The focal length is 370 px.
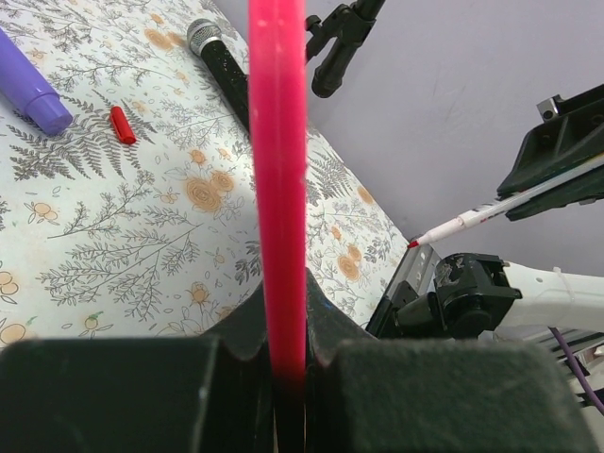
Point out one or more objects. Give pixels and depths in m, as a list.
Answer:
- small red cap [124,125]: 0.355 m

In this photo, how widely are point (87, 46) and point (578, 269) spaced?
0.805 meters

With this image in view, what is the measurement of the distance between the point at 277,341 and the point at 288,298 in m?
0.011

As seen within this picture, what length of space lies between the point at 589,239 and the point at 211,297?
63.8 cm

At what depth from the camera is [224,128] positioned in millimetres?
486

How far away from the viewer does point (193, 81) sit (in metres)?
0.502

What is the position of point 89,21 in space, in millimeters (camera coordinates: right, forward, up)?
(-238, 423, 242)

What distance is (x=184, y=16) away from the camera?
1.941 feet

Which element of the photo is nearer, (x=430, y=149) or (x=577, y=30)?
(x=577, y=30)

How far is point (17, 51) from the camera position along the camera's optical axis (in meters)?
0.290

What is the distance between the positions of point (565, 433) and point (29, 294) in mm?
278

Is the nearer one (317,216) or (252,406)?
(252,406)

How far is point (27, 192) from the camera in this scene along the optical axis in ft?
0.874

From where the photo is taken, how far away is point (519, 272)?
0.424 meters

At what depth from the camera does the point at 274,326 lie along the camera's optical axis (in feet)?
0.207

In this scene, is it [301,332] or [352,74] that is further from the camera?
[352,74]

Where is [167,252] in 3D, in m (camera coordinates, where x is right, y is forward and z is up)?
(-0.110, 0.320, -0.019)

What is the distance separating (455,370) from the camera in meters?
0.033
